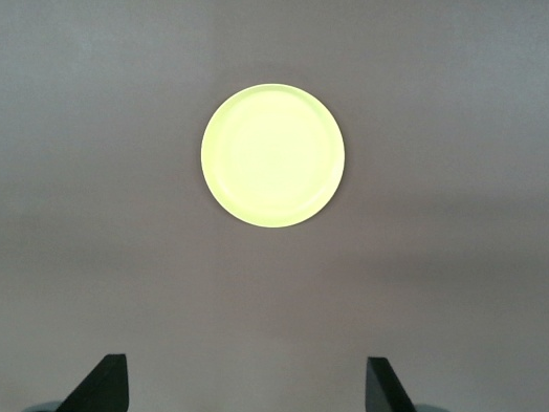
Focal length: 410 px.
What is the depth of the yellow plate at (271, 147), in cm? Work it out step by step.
True size ≈ 18.5 cm
Edge pixels: (201, 155), (344, 155)
Apparent size = 344 − 201 = 143 px
Distance from the camera = focal length × true size / apparent size = 410 × 18.5 / 143 = 53.0 cm
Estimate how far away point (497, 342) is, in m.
0.605
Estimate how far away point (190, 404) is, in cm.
65.3
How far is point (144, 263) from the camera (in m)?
0.586
